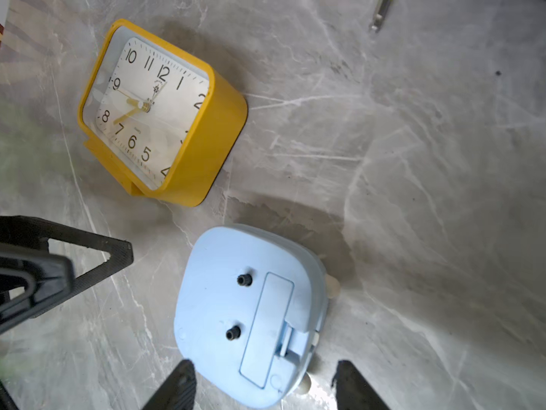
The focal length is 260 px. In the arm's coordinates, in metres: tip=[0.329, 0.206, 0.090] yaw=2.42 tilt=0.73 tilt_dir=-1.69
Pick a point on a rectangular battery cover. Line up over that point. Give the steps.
Rectangular battery cover: at (267, 324)
Going straight down, the gripper lands at: (303, 342)
Error right in the picture ~ -0.020 m
Error up in the picture ~ 0.006 m
Picture right, in the arm's axes = (cos(yaw), sin(yaw)) = (cos(2.42), sin(2.42)) = (-0.751, 0.661)
Picture up, in the arm's axes = (-sin(yaw), cos(yaw)) = (-0.661, -0.751)
Move = error right * picture right + error up * picture up = -0.020 * (-0.751, 0.661) + 0.006 * (-0.661, -0.751) = (0.011, -0.018) m
Target = tip + move = (0.329, 0.206) + (0.011, -0.018) = (0.340, 0.188) m
Length of the move = sqrt(0.011**2 + (-0.018)**2) = 0.021 m
Lined up before the move (within 0.02 m)? 0.021 >= 0.02, so no
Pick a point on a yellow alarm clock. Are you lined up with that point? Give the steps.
Yellow alarm clock: at (156, 114)
Going straight down, the gripper lands at: (303, 342)
Error right in the picture ~ -0.124 m
Error up in the picture ~ 0.148 m
Picture right, in the arm's axes = (cos(yaw), sin(yaw)) = (cos(2.42), sin(2.42)) = (-0.751, 0.661)
Picture up, in the arm's axes = (-sin(yaw), cos(yaw)) = (-0.661, -0.751)
Move = error right * picture right + error up * picture up = -0.124 * (-0.751, 0.661) + 0.148 * (-0.661, -0.751) = (-0.005, -0.193) m
Target = tip + move = (0.329, 0.206) + (-0.005, -0.193) = (0.324, 0.013) m
Length of the move = sqrt((-0.005)**2 + (-0.193)**2) = 0.193 m
Lined up (within 0.02 m)? 0.193 >= 0.02, so no
